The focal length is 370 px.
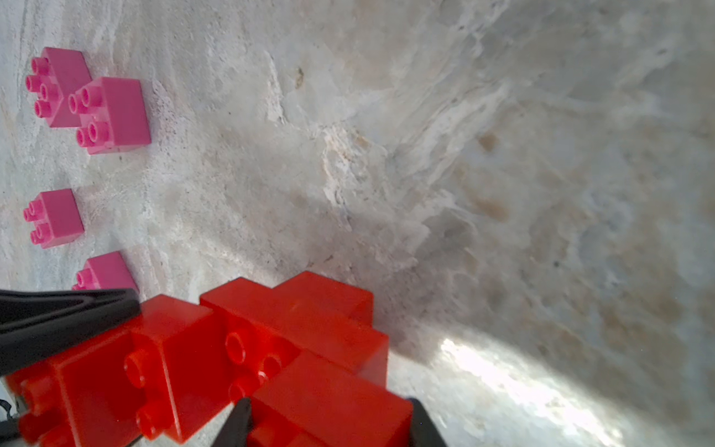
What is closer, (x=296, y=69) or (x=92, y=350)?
(x=92, y=350)

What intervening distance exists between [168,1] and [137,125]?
59mm

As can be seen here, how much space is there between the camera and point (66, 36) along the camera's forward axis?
219 millimetres

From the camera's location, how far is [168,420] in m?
0.107

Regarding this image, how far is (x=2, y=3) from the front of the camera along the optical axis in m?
0.265

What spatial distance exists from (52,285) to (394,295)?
0.340 m

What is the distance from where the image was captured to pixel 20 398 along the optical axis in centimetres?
10.0

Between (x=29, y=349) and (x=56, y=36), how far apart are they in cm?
22.4

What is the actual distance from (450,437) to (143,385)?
97 millimetres

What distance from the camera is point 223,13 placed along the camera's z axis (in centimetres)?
14.4

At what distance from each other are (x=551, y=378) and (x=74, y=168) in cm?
29.7

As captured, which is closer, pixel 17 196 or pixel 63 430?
pixel 63 430

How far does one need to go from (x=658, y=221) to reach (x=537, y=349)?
0.043 metres

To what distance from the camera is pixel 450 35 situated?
0.334 ft

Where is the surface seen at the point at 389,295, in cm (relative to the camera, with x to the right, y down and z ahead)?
(1.0, 2.3, 13.0)

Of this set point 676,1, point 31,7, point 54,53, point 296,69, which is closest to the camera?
point 676,1

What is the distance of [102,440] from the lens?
10.3cm

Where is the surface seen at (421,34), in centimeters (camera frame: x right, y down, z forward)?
(1.8, -5.1, 10.6)

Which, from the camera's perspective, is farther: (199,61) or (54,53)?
(54,53)

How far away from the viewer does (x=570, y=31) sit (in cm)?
8.8

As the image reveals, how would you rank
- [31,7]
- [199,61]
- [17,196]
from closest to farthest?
[199,61] → [31,7] → [17,196]

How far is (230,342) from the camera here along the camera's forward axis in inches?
4.44

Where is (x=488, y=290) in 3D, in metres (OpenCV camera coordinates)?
(0.038, 0.018, 0.111)
